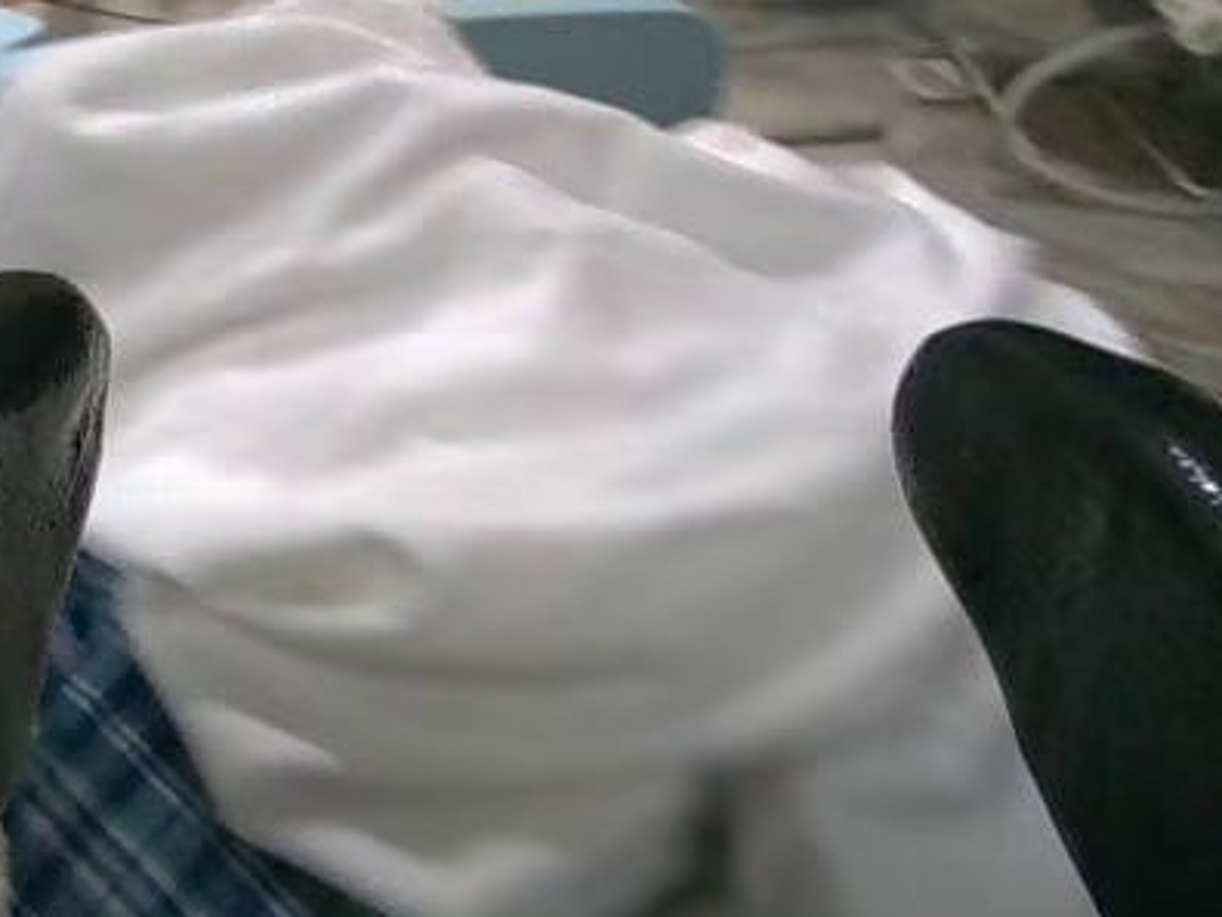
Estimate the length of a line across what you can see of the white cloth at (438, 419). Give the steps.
Actual size ≈ 18.9 cm
Edges: (222, 816), (607, 112)
Size in pixels = √((607 - 222)² + (816 - 112)²) = 802 px
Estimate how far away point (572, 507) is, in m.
0.24
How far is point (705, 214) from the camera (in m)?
0.32
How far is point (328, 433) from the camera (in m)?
0.27
